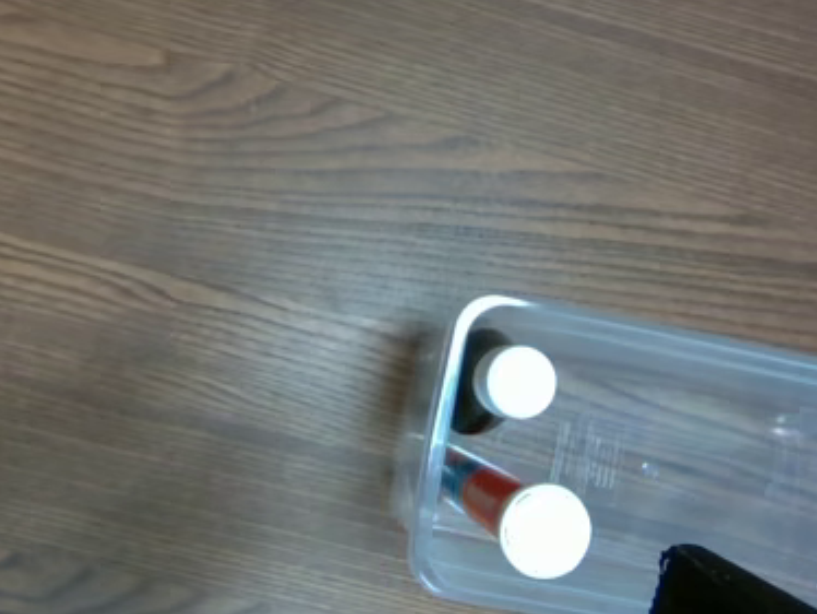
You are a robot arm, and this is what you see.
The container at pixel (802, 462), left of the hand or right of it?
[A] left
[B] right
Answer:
[B] right
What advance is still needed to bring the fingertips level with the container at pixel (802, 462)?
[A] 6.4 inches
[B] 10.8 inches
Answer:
[B] 10.8 inches
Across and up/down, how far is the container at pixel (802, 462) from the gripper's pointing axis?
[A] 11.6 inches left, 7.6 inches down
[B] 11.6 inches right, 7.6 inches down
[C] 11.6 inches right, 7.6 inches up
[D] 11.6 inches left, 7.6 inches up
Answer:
[B] 11.6 inches right, 7.6 inches down
